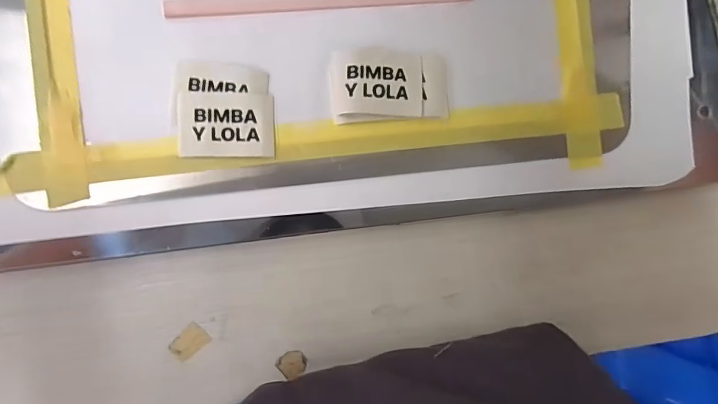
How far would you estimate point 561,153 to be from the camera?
308 millimetres

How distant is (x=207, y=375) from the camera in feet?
0.926

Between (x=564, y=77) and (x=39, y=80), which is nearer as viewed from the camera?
(x=39, y=80)

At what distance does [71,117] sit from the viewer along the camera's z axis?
9.84 inches

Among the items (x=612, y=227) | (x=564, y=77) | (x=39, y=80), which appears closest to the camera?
(x=39, y=80)

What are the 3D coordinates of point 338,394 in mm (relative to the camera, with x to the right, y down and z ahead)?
(-11, 94, 212)

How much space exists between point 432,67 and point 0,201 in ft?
0.905

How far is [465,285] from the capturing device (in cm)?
30.8

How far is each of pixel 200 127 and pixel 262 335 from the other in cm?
14.3

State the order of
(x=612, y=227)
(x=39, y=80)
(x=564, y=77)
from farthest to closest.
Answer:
(x=612, y=227), (x=564, y=77), (x=39, y=80)

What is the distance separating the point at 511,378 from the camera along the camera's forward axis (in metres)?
0.221

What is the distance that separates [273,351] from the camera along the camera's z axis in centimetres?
29.3

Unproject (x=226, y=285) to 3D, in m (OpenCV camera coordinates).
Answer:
(-0.090, 0.057, 0.291)

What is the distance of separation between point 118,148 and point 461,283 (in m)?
0.240

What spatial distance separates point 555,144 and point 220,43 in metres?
0.231

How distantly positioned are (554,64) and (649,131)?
3.18 inches

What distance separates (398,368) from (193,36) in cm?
22.8

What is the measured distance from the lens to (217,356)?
285 mm

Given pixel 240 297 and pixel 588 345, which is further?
pixel 588 345

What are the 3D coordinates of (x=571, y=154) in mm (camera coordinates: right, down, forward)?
(144, -33, 307)

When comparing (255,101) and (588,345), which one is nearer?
(255,101)

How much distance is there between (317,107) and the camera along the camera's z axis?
280 millimetres

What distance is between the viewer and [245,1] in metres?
0.269
